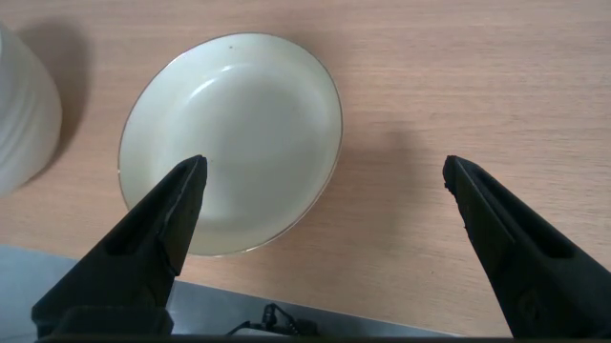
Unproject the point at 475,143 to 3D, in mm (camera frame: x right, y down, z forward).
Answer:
(98, -16, 179)

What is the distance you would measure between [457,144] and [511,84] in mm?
52

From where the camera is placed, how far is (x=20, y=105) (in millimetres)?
213

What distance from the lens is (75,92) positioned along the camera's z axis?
276 mm

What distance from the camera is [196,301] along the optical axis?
95.0 centimetres

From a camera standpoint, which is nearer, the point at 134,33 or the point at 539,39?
the point at 539,39

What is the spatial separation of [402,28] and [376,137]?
0.091m

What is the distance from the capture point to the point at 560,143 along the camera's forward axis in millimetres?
168

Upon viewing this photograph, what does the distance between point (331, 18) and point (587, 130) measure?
0.180 meters

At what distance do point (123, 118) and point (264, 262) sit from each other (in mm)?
171

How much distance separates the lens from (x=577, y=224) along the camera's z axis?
0.152 metres

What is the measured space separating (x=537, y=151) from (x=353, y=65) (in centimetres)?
12.4

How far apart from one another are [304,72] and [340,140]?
5.5 cm

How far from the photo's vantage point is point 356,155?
0.632 ft

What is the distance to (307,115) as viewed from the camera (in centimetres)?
21.0

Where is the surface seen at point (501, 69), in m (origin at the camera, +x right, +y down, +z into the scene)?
(0.123, -0.064, 0.193)

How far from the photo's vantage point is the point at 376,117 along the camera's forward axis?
0.655 ft

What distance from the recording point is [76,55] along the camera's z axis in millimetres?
297

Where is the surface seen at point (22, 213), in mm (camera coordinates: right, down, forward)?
(-217, 32, 237)

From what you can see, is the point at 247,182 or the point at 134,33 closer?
the point at 247,182
